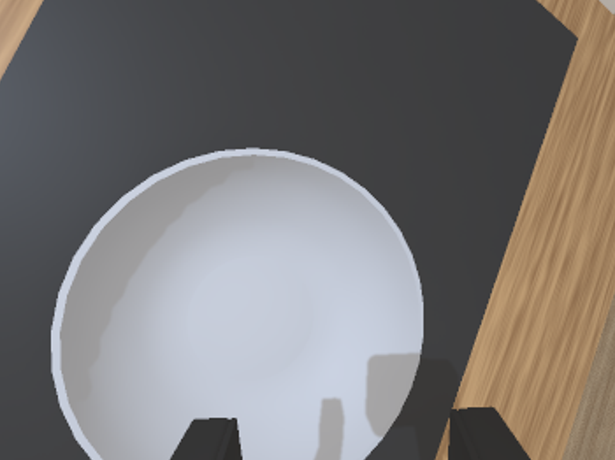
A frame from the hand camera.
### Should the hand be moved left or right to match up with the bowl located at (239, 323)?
left

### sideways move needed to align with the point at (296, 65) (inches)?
left 0.9 in

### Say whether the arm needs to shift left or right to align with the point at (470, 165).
right

